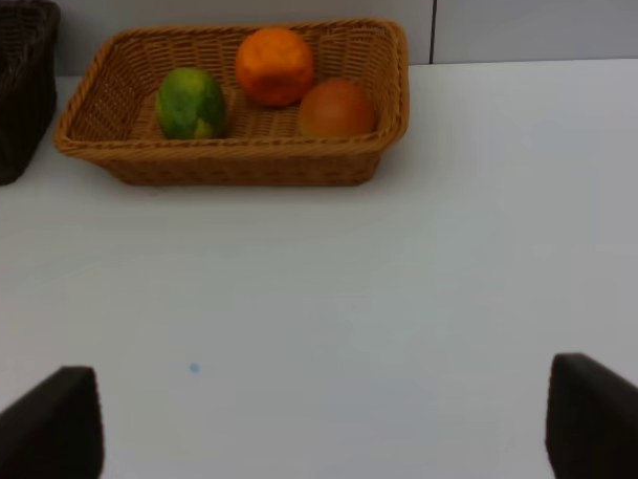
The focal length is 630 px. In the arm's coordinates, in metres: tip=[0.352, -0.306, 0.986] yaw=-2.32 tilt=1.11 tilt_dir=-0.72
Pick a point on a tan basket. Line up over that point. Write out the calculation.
Tan basket: pixel (229, 156)
Where the gripper would land: below the picture
Gap right in the picture ≈ -0.074 m
Gap up in the picture ≈ 0.310 m
Picture right, in the arm's axes = (cos(yaw), sin(yaw)) = (cos(-2.32), sin(-2.32)) = (-0.681, -0.732)
Picture up, in the arm's axes = (-sin(yaw), cos(yaw)) = (0.732, -0.681)
Move = gap right * picture right + gap up * picture up = -0.074 * (-0.681, -0.732) + 0.310 * (0.732, -0.681) = (0.277, -0.157) m
New position = tip + move = (0.352, -0.306) + (0.277, -0.157) = (0.629, -0.463) m
Distance to move = sqrt(0.277^2 + (-0.157)^2) = 0.318 m
Lined up before moving (within 0.02 m)? 0.318 >= 0.02, so no
